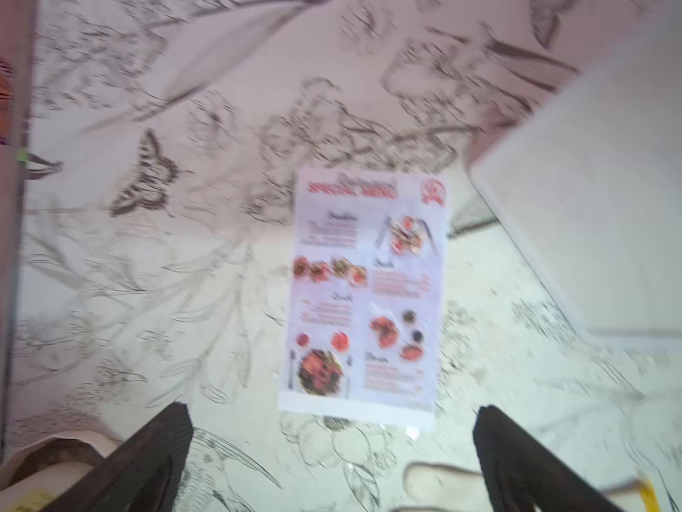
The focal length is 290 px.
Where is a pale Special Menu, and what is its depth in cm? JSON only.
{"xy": [363, 317], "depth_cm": 26.3}
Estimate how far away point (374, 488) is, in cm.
25.2
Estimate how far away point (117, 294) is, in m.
0.287
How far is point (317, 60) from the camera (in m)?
0.284
